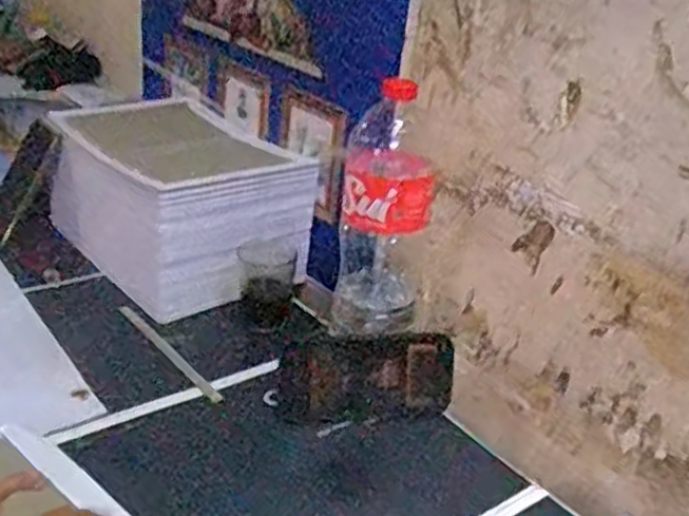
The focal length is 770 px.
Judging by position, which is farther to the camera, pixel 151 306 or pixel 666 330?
pixel 151 306

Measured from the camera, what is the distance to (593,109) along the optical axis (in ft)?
2.14

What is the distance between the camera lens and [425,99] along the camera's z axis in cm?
79.1

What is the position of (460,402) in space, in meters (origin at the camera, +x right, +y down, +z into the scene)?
(0.125, 0.155, 0.830)

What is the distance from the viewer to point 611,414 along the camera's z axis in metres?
0.71

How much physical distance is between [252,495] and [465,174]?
0.37 metres

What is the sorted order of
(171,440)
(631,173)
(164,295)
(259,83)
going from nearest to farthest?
(631,173) → (171,440) → (164,295) → (259,83)

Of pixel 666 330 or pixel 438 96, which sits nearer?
pixel 666 330

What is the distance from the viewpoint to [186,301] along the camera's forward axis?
908 mm

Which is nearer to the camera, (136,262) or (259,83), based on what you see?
(136,262)

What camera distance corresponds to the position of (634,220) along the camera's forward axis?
64.9 centimetres

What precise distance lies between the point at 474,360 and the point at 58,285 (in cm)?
51.8

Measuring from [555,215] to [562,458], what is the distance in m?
0.24

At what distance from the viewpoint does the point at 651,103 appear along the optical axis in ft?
2.01

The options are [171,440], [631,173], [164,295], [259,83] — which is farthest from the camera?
[259,83]

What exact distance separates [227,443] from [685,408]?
0.41 metres

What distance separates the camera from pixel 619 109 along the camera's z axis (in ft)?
2.08

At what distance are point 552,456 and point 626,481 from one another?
0.260ft

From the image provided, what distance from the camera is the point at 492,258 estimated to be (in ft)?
2.55

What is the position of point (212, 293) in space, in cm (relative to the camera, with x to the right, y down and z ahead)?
(-15.7, 4.3, 92.0)

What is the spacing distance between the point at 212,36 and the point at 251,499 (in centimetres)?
65.6

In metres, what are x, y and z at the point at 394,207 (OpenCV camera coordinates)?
(0.045, -0.046, 0.702)

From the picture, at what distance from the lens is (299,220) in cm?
96.1
